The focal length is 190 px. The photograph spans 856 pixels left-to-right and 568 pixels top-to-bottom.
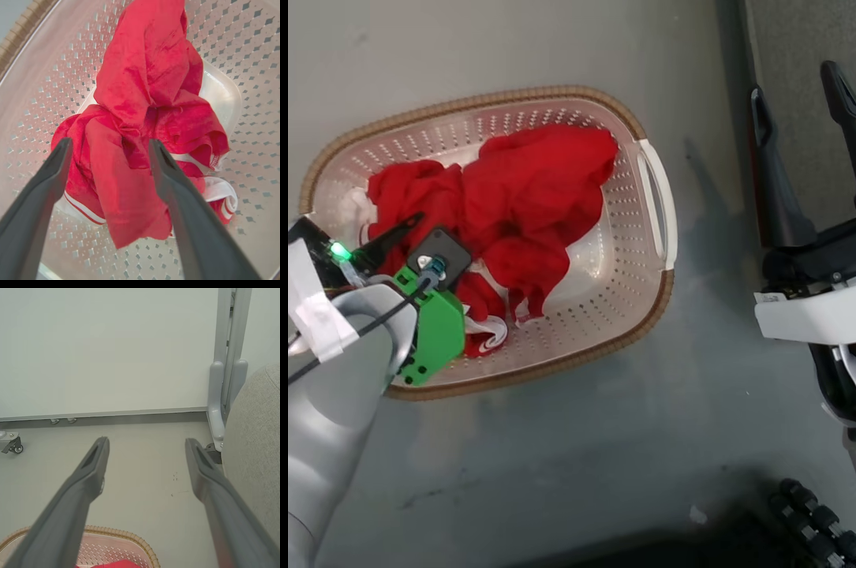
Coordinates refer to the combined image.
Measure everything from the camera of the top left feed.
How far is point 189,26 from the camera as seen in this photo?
234 millimetres

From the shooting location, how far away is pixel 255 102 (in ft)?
0.862

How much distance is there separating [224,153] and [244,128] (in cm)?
4.2

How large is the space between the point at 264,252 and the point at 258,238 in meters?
0.012

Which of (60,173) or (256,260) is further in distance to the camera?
(256,260)

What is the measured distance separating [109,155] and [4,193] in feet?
0.304

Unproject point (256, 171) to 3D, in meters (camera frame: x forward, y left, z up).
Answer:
(0.217, -0.118, -0.032)

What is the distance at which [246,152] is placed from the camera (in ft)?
0.815

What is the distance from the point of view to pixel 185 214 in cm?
7.2

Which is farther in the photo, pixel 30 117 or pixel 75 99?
pixel 75 99

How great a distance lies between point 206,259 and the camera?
0.061 metres

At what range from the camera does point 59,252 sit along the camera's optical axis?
15.0 cm

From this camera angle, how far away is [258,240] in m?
0.166

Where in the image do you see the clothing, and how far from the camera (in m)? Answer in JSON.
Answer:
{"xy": [148, 77], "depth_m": 0.189}

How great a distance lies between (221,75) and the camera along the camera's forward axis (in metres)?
0.279

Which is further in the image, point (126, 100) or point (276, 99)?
point (276, 99)

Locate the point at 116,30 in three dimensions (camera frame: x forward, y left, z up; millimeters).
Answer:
(192, 23, 114)

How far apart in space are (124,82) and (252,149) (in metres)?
0.170

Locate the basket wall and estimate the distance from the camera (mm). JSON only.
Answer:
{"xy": [23, 97], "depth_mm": 143}
